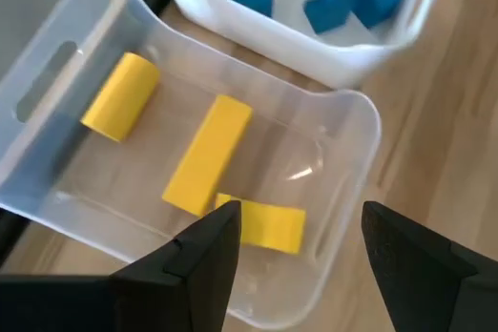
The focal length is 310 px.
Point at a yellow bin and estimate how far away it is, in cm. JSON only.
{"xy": [354, 122], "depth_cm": 26.1}
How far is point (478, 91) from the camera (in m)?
0.278
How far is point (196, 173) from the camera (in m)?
0.220
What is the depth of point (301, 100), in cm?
26.0
